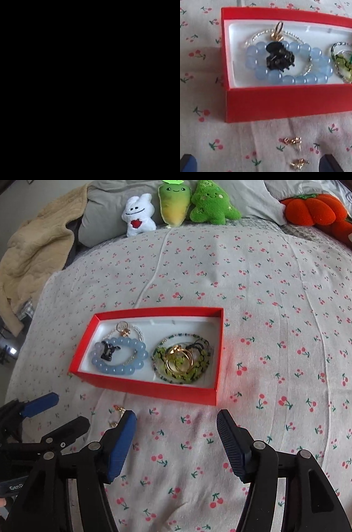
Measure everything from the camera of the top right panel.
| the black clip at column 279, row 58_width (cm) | 2.2 |
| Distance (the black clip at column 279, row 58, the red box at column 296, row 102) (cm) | 3.8 |
